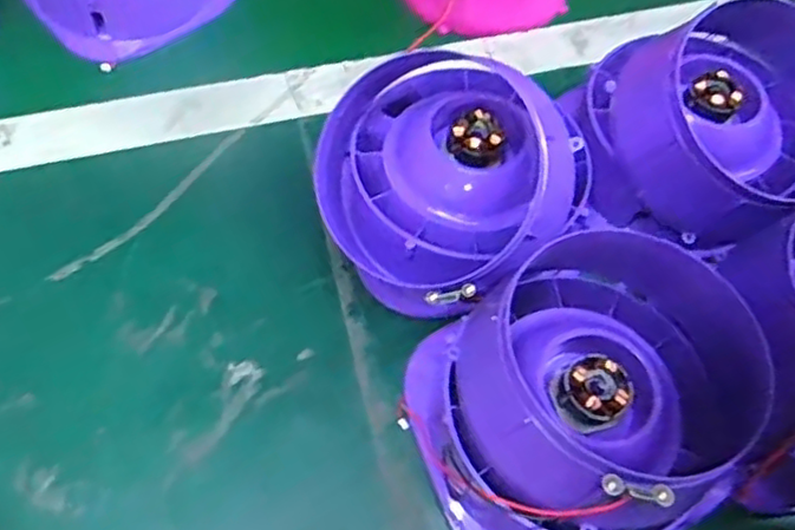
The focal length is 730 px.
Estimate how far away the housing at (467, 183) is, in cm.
39.0
